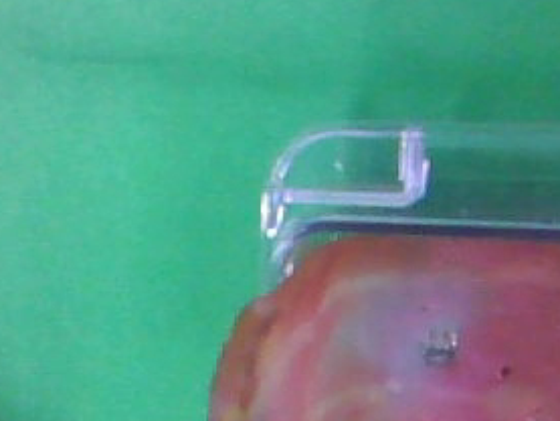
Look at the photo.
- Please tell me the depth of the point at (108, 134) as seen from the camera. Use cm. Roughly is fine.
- 20 centimeters
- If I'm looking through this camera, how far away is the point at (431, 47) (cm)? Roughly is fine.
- 19 centimeters
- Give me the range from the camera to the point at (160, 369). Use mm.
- 203 millimeters
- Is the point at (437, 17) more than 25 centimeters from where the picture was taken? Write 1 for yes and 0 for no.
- 0
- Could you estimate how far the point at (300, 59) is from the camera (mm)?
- 192 millimeters
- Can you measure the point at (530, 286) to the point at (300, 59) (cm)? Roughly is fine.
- 6 centimeters
